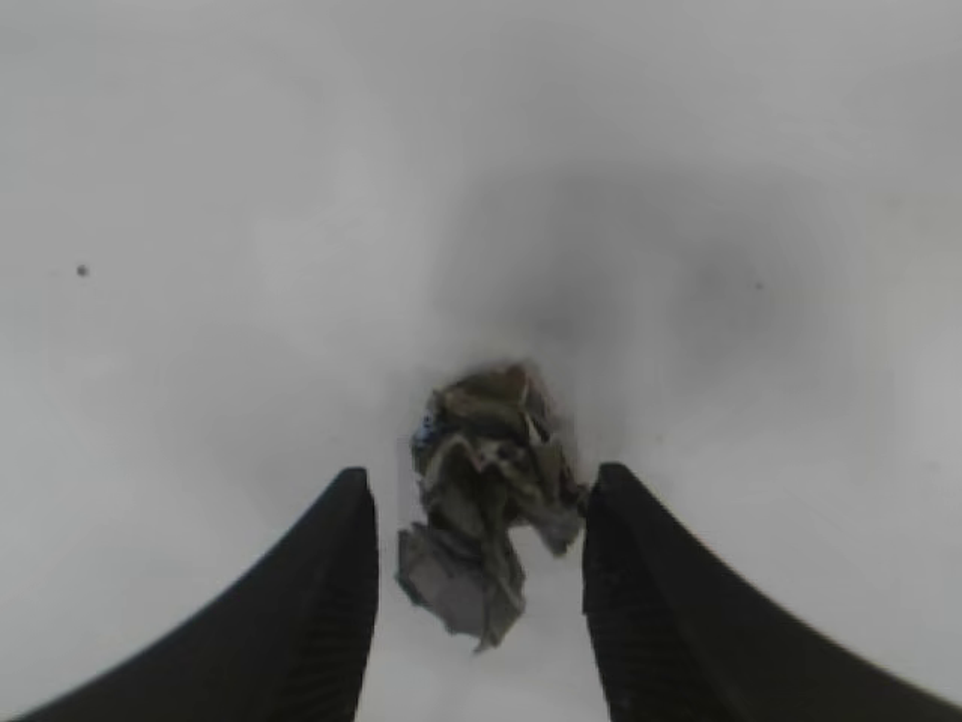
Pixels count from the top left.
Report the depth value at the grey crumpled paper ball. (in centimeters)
The depth is 12cm.
